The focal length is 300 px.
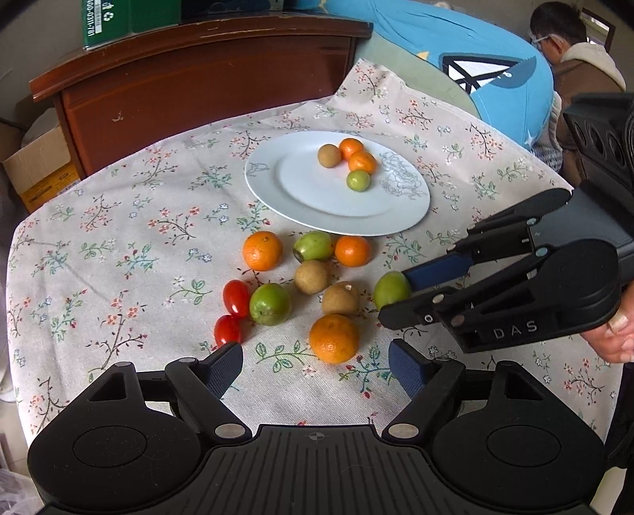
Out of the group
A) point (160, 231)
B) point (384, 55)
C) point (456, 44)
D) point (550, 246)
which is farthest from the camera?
point (384, 55)

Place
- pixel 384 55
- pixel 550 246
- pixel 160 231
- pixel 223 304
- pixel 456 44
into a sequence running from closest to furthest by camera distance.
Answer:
pixel 550 246 → pixel 223 304 → pixel 160 231 → pixel 456 44 → pixel 384 55

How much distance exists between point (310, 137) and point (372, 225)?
0.176m

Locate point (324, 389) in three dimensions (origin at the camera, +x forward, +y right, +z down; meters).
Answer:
(0.188, 0.004, 0.077)

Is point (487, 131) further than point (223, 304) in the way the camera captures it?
Yes

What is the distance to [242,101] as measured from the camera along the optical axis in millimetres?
364

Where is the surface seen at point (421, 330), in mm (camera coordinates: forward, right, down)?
(222, 83, 45)

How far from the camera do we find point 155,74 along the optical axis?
252mm

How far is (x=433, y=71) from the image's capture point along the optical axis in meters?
0.328

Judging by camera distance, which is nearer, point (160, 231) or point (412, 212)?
point (160, 231)

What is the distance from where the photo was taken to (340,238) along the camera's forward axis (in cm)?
24.9

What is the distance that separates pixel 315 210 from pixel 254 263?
0.271 feet

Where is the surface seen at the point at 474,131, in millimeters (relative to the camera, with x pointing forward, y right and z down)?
(328, 213, -194)

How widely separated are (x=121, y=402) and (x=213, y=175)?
29.6 centimetres

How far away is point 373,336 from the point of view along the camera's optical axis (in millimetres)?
215

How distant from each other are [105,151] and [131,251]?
0.556ft

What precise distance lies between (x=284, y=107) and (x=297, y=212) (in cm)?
26.2

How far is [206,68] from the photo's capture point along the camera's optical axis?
28.8 cm

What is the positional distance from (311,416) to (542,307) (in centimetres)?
14.8

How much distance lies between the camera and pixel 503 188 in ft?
1.120

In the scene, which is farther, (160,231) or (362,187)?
(362,187)

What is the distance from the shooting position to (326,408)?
0.590ft

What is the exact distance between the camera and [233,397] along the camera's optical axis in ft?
0.582
